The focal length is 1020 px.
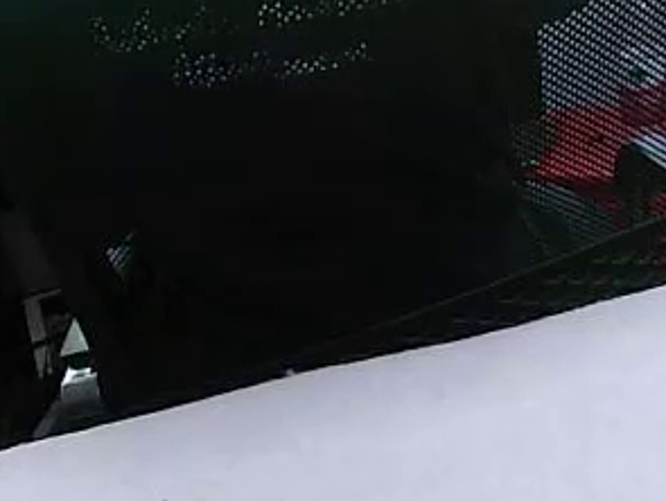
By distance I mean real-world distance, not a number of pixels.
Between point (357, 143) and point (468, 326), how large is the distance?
15.4cm

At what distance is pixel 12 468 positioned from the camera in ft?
1.332

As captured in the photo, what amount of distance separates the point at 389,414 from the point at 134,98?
22.5cm

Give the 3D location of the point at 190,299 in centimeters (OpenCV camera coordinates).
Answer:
(-8.7, 2.9, 61.8)

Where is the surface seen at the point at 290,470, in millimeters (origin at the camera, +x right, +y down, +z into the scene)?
(-16, 84, 381)

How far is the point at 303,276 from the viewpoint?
618 millimetres

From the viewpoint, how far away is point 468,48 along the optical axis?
0.543 meters

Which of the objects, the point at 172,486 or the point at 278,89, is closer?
the point at 172,486

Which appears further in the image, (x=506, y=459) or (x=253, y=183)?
(x=253, y=183)

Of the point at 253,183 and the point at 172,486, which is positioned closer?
the point at 172,486

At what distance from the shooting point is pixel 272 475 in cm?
38.1

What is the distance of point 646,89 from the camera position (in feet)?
1.908

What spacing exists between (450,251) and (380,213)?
0.054 meters

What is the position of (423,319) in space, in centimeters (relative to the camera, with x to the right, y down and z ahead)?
(5.7, 4.3, 64.6)

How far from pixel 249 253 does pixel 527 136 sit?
0.170 m

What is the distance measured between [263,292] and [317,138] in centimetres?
10.9

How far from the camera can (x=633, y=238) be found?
2.098 ft

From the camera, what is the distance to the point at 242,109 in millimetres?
541

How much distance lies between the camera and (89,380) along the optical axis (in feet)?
2.177

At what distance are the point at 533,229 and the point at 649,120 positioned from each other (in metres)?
0.086

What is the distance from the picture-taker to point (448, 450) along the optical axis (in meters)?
0.380
